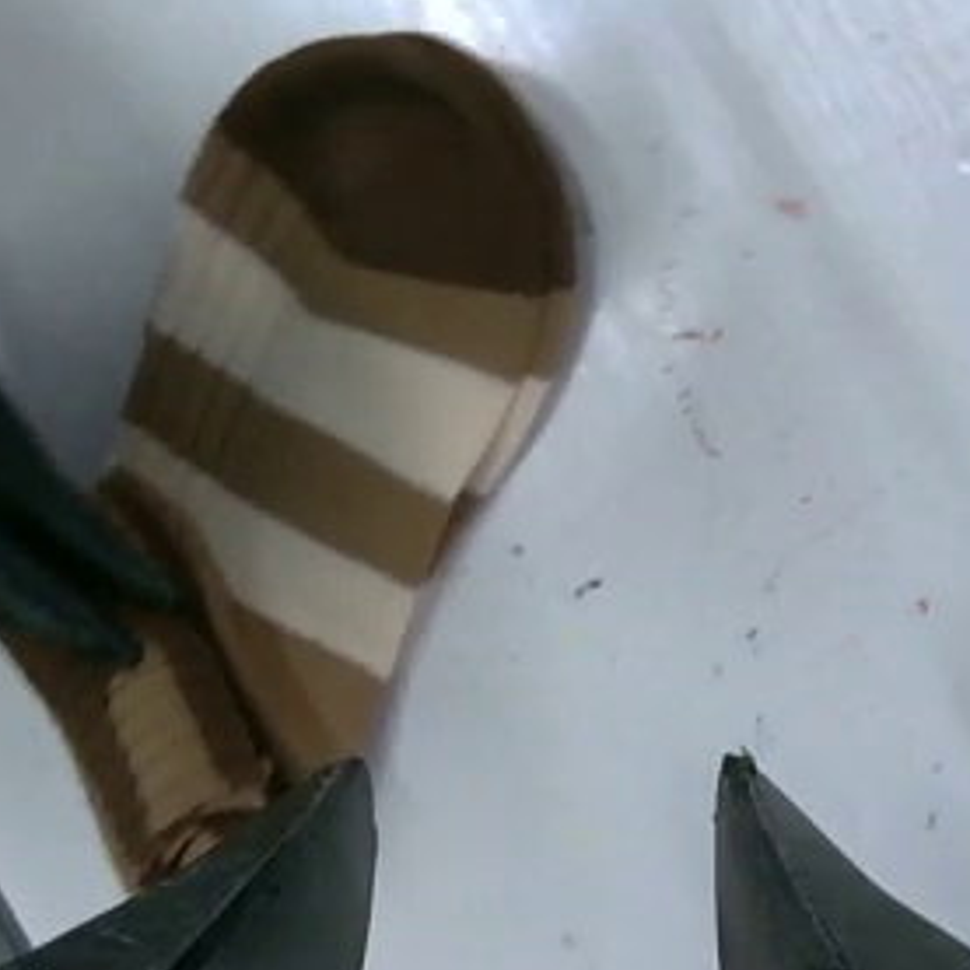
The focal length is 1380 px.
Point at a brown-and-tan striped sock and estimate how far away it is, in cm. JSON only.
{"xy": [369, 316], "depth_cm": 26.5}
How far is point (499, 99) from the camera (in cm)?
24.5
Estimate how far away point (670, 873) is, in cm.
27.4
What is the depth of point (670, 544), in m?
0.26
